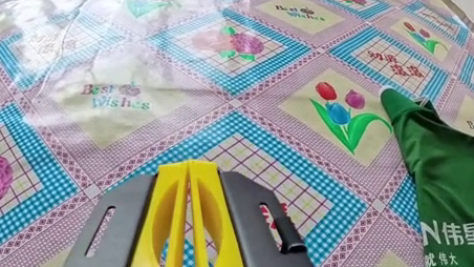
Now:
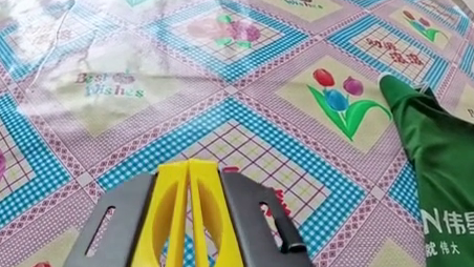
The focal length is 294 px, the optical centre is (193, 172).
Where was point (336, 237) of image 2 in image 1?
[338, 248]
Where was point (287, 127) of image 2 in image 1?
[291, 141]
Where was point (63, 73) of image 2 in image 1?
[69, 83]
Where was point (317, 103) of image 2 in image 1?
[319, 117]
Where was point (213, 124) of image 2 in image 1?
[218, 138]
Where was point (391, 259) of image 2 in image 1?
out of view
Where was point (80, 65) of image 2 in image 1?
[86, 76]
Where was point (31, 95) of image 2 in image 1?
[38, 105]
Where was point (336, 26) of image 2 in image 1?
[337, 39]
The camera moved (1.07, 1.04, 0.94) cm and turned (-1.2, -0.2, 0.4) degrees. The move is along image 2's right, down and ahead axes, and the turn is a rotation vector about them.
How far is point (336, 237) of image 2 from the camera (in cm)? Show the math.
Same point in image 1: (338, 248)
Lens distortion: too large to triangulate
Depth by eye ≈ 37.5 cm
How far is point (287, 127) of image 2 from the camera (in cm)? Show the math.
Same point in image 1: (291, 141)
Lens distortion: small
Without the rotation = (291, 141) rotated by (1.2, 0.2, -0.4) degrees = (292, 134)
Shift in y = 134 - 127 = 7 px, too small to triangulate
Depth by eye ≈ 47.9 cm
